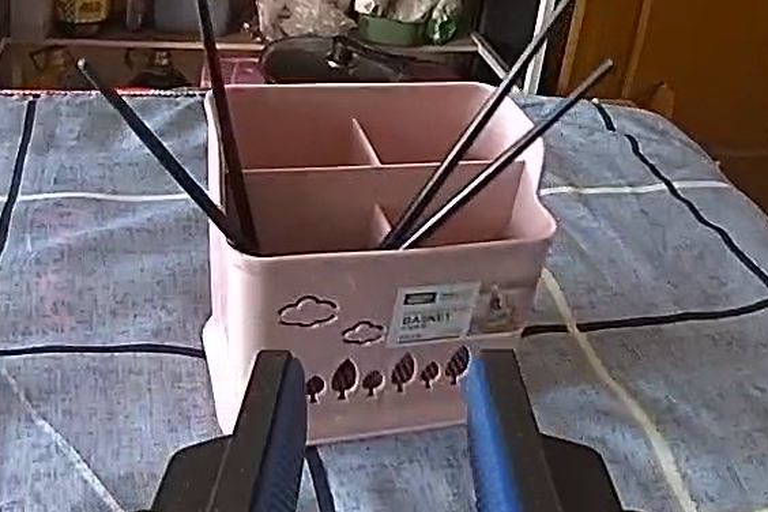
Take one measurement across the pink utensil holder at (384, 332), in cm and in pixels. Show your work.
Actual span ≈ 17.0 cm
Opposite edges: (379, 85), (379, 433)
Span in pixels = 433 − 85 = 348 px
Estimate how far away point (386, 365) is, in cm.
37.5
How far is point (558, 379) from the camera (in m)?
0.434
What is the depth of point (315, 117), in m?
0.401
